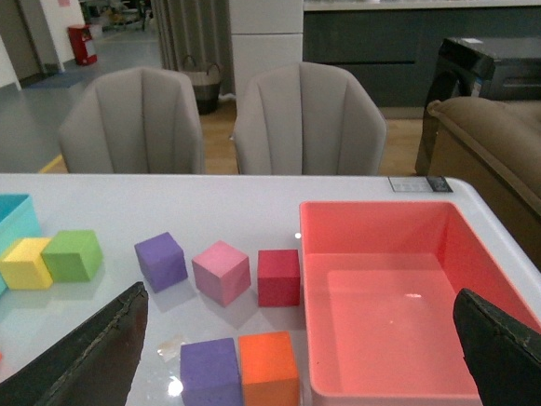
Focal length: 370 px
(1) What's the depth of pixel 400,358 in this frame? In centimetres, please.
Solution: 47.8 cm.
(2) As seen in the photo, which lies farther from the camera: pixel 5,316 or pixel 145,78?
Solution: Pixel 145,78.
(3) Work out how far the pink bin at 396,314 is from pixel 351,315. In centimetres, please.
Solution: 6.6 cm.
